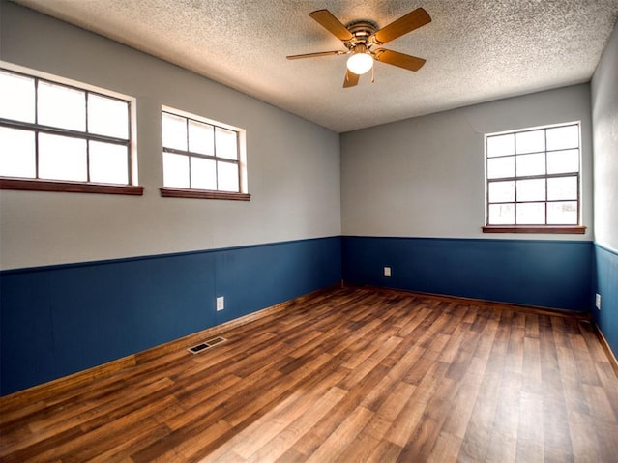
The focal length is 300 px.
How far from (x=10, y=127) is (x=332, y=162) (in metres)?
3.94

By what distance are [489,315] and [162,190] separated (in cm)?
387

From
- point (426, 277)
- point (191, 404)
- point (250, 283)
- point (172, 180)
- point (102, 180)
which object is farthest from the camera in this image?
point (426, 277)

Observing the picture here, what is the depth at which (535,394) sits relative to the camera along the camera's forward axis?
6.58 feet

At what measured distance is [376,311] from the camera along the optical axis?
12.6ft

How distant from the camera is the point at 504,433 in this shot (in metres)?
1.65

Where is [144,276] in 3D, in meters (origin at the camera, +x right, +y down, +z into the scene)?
(-1.43, 0.40, 2.62)

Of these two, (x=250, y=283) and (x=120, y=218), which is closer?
(x=120, y=218)

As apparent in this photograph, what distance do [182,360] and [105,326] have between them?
2.19ft

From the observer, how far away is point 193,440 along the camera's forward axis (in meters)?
1.64

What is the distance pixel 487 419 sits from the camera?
5.82ft

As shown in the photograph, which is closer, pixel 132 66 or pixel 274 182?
pixel 132 66

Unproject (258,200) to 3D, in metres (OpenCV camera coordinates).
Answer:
(-0.62, -0.38, 3.73)

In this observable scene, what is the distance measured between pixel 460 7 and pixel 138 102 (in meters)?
2.62

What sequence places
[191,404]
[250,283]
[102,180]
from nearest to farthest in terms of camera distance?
[191,404]
[102,180]
[250,283]

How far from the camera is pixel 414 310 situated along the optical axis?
12.6 feet

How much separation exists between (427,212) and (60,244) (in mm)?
4224

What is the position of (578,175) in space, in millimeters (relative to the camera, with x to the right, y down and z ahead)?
(3101, -644, 3449)

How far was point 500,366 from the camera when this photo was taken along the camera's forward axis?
94.0 inches

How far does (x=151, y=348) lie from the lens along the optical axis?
265 centimetres

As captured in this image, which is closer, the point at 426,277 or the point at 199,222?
the point at 199,222

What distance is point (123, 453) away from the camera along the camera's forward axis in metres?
1.55

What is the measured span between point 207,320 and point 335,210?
2846mm
